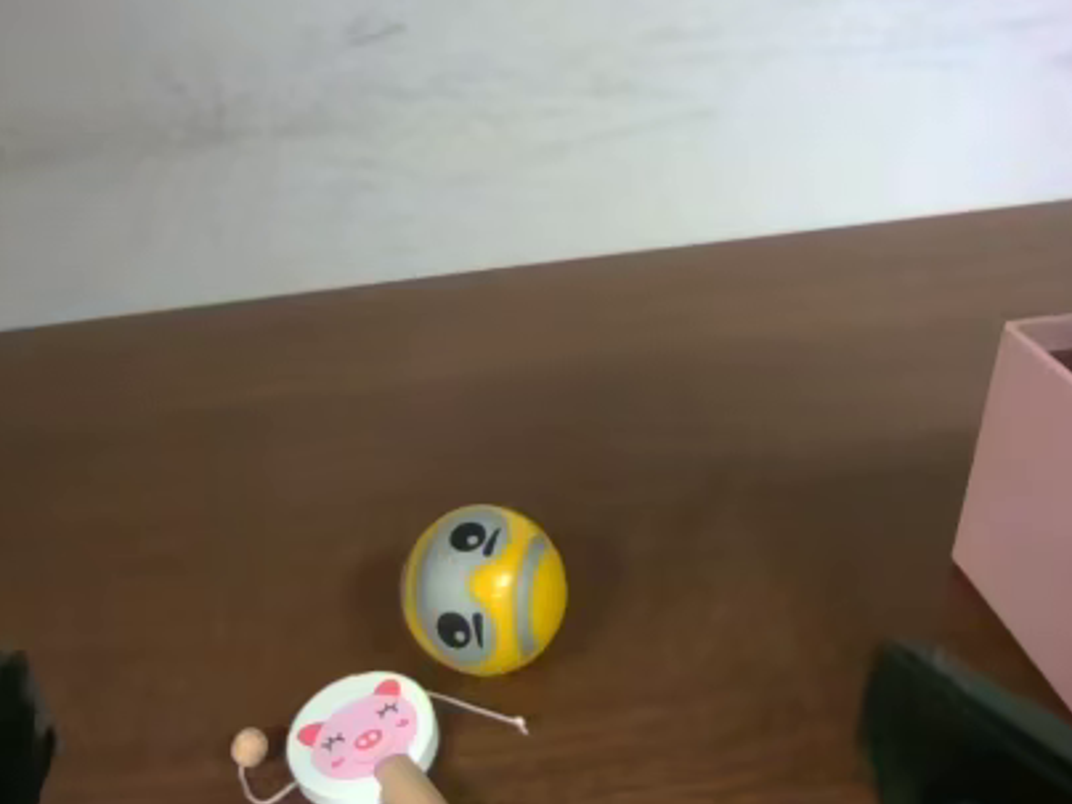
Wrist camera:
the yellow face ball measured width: 6 centimeters.
